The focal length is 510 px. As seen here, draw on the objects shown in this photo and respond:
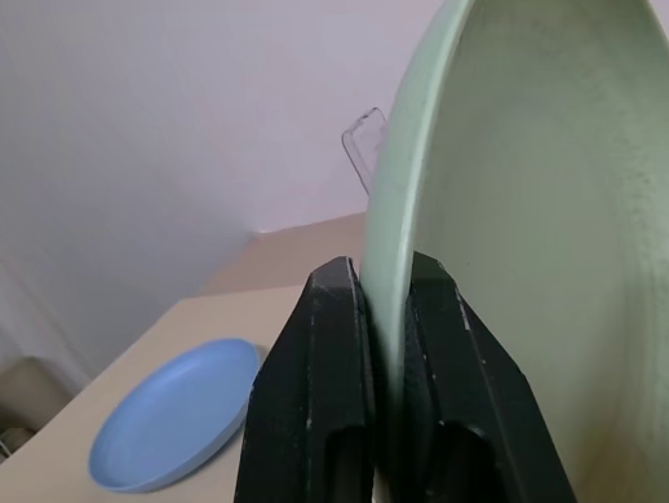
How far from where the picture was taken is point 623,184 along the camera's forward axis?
0.627 ft

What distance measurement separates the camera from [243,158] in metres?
0.833

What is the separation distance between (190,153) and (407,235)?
0.858m

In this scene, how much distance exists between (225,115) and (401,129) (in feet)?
2.536

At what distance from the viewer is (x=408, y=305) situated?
70 millimetres

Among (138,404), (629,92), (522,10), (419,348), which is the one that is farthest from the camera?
(138,404)

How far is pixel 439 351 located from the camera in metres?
0.064

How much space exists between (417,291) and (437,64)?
0.034 m

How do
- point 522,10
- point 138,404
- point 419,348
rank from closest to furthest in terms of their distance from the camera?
point 419,348 → point 522,10 → point 138,404

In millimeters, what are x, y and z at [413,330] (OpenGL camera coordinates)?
(10, -10, -68)

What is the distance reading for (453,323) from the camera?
6.8 cm

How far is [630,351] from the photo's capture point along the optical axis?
193 mm

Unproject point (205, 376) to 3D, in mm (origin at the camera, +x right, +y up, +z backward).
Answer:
(-138, -134, -545)

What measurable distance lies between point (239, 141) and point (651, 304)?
707mm

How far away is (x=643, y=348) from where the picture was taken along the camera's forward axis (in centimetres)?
19.4

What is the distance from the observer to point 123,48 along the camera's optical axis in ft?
2.661

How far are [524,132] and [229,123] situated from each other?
0.717m

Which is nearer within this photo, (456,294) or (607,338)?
(456,294)

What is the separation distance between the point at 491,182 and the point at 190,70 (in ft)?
2.456

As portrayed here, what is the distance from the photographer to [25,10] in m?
0.849

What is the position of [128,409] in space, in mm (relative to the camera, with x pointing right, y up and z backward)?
(-220, -168, -538)

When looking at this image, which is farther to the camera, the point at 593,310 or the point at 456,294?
the point at 593,310
